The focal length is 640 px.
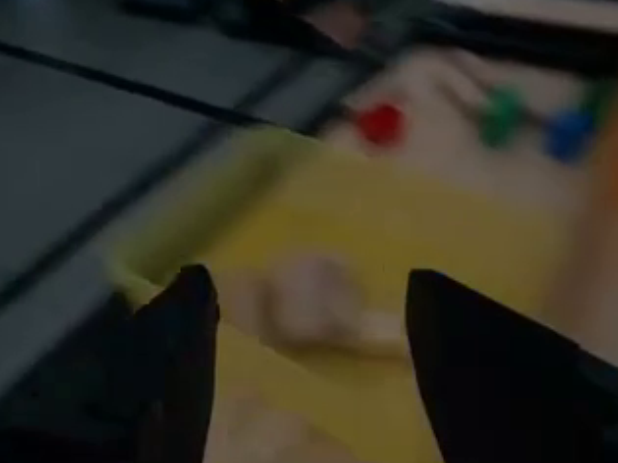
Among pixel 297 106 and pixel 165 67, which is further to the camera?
pixel 165 67

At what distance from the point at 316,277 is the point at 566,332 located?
169 millimetres

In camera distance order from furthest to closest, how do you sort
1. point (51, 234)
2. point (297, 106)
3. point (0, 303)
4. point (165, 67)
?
point (165, 67)
point (297, 106)
point (51, 234)
point (0, 303)

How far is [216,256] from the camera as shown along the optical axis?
0.512 meters

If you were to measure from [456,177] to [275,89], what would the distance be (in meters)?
1.911

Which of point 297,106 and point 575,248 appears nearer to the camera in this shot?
point 575,248

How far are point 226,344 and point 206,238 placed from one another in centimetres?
14.2

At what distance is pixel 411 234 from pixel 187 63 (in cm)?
230.5

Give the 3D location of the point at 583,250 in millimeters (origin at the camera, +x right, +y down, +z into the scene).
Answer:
(205, 13, 492)

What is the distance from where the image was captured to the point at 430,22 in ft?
2.505

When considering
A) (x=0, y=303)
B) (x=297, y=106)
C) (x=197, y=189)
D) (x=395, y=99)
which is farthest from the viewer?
(x=297, y=106)

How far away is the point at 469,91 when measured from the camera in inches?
25.55

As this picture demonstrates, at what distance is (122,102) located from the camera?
241.5 cm

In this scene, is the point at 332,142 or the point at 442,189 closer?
the point at 442,189

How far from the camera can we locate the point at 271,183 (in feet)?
1.831

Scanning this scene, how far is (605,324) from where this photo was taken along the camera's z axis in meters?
0.440

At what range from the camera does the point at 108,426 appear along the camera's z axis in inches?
2.24

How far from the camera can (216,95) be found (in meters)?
2.407

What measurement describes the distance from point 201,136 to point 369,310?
1.833 metres

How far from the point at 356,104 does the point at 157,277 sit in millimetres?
283

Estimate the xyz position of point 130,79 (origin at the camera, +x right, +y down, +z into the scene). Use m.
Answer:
(-0.746, -0.635, 2.568)

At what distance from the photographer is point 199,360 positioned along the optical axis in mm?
84

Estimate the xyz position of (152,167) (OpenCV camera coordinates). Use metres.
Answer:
(-0.526, -0.214, 2.080)
